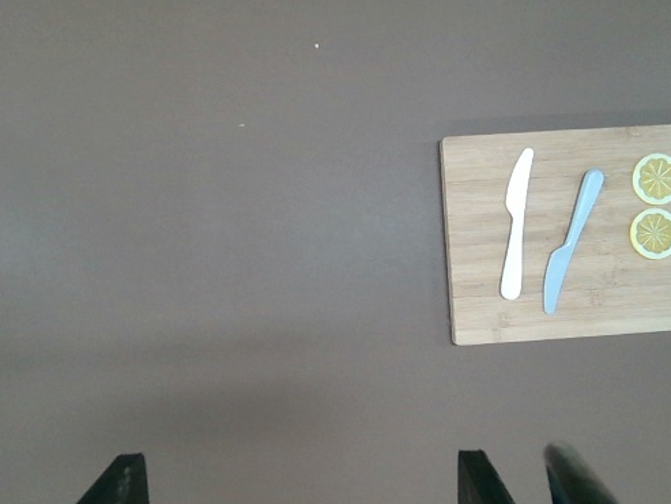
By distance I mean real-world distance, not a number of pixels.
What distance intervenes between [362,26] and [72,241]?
418mm

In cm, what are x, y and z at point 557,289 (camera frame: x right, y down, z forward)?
(25.3, 4.3, 59.7)

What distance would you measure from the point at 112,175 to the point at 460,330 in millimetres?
437

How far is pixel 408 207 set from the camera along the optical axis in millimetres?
611

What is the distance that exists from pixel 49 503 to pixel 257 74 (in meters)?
0.549

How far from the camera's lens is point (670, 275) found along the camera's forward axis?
0.602 meters

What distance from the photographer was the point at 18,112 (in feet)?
1.999

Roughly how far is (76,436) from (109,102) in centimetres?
38.6

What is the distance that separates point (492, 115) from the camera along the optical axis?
2.023ft

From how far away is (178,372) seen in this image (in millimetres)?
600

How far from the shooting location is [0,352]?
598mm

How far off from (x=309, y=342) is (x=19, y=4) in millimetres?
515

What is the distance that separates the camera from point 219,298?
60.4 centimetres

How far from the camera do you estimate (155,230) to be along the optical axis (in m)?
0.606

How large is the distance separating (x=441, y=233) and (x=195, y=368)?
1.060ft

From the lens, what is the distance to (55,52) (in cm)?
61.3

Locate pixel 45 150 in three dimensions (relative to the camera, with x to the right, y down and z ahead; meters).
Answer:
(-0.334, -0.117, 0.608)

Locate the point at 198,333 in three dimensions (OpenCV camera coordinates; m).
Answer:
(-0.158, 0.093, 0.602)
